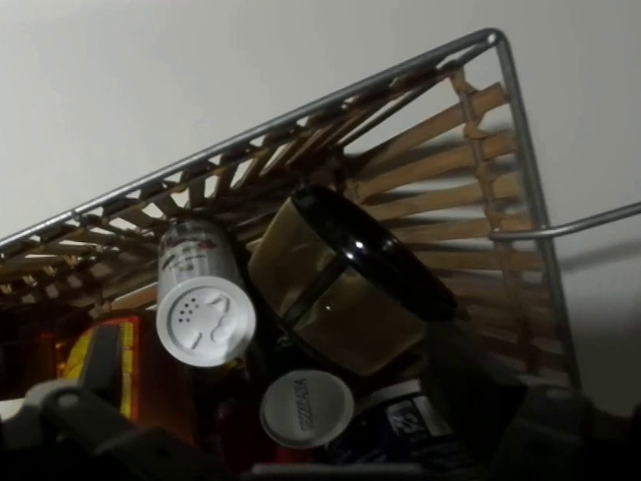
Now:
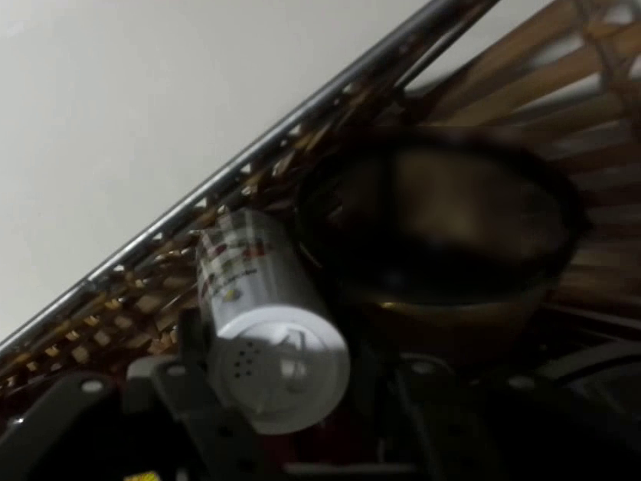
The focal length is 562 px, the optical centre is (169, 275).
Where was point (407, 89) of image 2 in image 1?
[344, 150]
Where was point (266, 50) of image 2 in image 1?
[247, 91]
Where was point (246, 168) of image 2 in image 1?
[215, 159]
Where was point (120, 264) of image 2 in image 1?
[101, 206]
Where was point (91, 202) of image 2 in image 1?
[75, 173]
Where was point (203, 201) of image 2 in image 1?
[177, 176]
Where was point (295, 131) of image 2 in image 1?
[258, 142]
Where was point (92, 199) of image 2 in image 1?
[76, 170]
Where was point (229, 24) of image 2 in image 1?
[225, 62]
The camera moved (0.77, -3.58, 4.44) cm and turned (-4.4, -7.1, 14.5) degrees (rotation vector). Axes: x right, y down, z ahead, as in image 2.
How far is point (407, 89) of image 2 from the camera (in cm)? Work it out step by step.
In image 1: (344, 150)
Lens distortion: small
Corrected for the turn = (344, 150) rotated by (4.4, 7.1, -14.5) degrees = (382, 45)
Disparity in y = 45 − 89 = -44 px
Pixels from centre = 45 − 275 = -230 px
Depth = (focal length × move down − pixels from centre × move ahead) / disparity = (562 × (-3.58) − (-230) × 4.44) / (-44) = (-2011.96 − (-1021.2)) / (-44) = -990.76 / (-44) = 22.5 cm
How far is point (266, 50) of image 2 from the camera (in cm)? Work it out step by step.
In image 1: (247, 91)
Lens distortion: small
Corrected for the turn = (247, 91) rotated by (4.4, 7.1, -14.5) degrees = (265, 14)
Disparity in y = 14 − 50 = -36 px
Pixels from centre = 14 − 275 = -261 px
Depth = (focal length × move down − pixels from centre × move ahead) / disparity = (562 × (-3.58) − (-261) × 4.44) / (-36) = (-2011.96 − (-1158.84)) / (-36) = -853.12 / (-36) = 23.7 cm
